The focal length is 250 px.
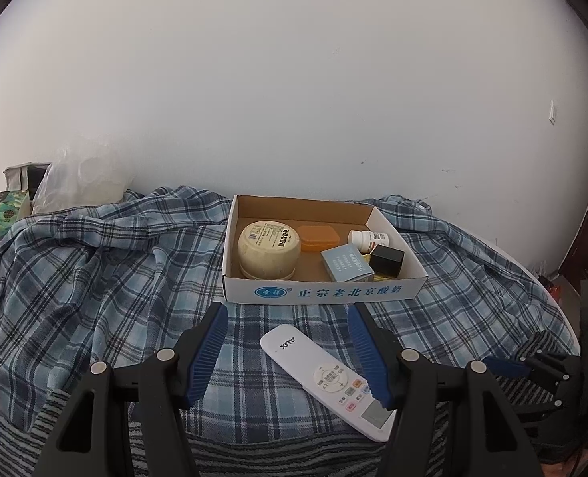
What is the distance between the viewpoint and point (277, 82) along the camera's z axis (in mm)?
348

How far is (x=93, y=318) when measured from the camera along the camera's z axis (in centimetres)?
18.4

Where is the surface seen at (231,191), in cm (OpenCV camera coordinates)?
(-11.5, -8.8, 44.1)

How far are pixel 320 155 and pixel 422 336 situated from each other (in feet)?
1.148

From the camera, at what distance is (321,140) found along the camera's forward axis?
0.423 m

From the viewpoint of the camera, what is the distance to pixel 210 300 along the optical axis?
249 millimetres

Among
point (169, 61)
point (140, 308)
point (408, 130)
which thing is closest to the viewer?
point (140, 308)

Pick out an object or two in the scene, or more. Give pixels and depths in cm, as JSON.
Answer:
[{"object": "white remote", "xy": [328, 377], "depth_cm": 17.5}, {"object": "cardboard tray", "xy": [320, 292], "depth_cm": 24.7}]

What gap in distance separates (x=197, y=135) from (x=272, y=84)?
152 millimetres

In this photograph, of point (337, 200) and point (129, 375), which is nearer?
point (129, 375)

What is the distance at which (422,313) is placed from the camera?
0.268m

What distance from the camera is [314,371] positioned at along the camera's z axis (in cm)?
18.0

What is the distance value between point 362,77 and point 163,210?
0.407 metres

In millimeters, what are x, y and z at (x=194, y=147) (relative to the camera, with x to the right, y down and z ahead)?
(-171, -158, 378)

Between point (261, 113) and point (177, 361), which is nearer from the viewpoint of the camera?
point (177, 361)

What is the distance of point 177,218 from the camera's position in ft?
1.090

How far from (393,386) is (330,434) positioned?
12.6 cm

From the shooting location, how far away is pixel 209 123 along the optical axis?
362mm
